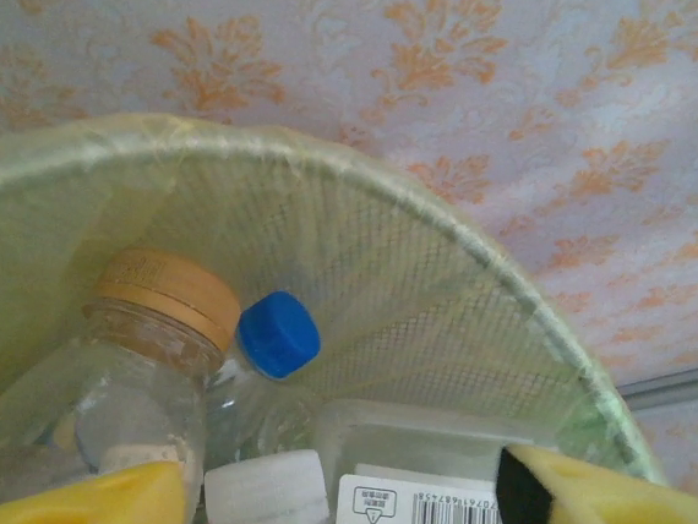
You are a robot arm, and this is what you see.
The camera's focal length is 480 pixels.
The tan-capped bottle @ <164, 300> is not as close as the blue-capped bottle @ <278, 334> to which side edge of the photo, left or right?
right
If you reflected this image in a mirror held along its side edge, would the reflection show the tan-capped bottle @ <164, 300> to the left or right of the blue-capped bottle @ <278, 334>?
right
